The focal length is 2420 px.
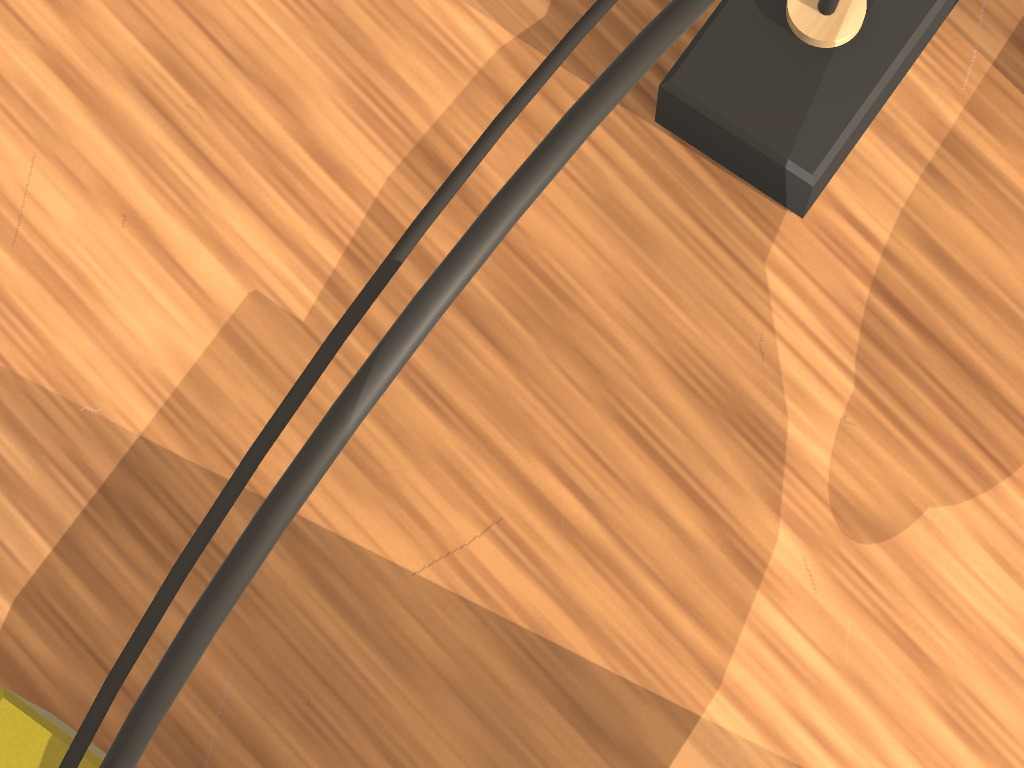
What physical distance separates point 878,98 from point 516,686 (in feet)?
0.64

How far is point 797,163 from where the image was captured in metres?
0.67

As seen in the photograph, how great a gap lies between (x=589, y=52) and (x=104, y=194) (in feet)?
0.49

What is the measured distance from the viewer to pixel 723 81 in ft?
2.23

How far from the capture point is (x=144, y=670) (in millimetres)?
674

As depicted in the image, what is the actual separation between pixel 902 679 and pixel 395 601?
142 millimetres

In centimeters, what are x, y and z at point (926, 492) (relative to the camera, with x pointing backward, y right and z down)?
(-68.3, 11.7, 3.1)

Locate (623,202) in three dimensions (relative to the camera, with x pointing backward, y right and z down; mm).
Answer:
(-705, 32, -53)

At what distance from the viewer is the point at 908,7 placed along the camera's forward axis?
683 millimetres

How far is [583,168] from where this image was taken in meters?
0.71

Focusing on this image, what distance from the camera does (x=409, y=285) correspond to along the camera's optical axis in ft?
2.30

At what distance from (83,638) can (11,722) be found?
2.85 inches

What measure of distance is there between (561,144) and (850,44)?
31.2 centimetres

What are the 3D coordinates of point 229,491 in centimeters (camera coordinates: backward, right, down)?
(-44.6, -5.2, 2.0)

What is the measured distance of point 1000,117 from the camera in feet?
2.33

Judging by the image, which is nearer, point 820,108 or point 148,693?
point 148,693

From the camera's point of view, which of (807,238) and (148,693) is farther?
(807,238)

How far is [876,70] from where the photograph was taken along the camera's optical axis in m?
0.68

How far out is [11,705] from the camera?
0.61 metres

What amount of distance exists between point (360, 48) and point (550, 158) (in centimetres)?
34.3
